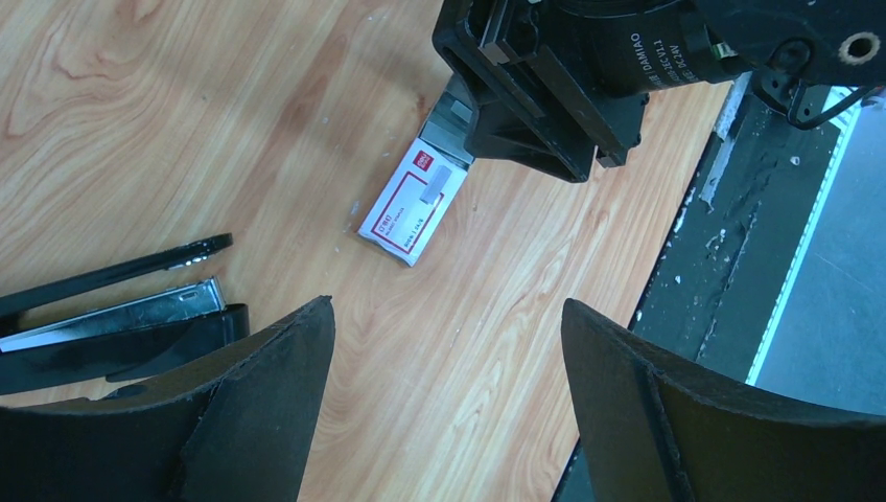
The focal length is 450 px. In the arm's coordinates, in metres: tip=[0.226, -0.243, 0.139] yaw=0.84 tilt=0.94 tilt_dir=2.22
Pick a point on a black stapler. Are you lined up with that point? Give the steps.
Black stapler: at (131, 340)
Spot straight below the gripper: (391, 289)
Offset right in the picture: about -0.130 m
Offset up in the picture: about -0.025 m
Picture right, in the arm's axes = (cos(yaw), sin(yaw)) = (cos(0.84), sin(0.84)) = (0.667, 0.745)
Picture up, in the arm's axes = (-sin(yaw), cos(yaw)) = (-0.745, 0.667)
Move = offset right * picture right + offset up * picture up = -0.130 * (0.667, 0.745) + (-0.025) * (-0.745, 0.667) = (-0.068, -0.114) m
New position = tip + move = (0.226, -0.243) + (-0.068, -0.114) = (0.158, -0.357) m
Length of the move = sqrt((-0.068)^2 + (-0.114)^2) = 0.133 m
Lined up (within 0.02 m)? 0.133 >= 0.02, so no
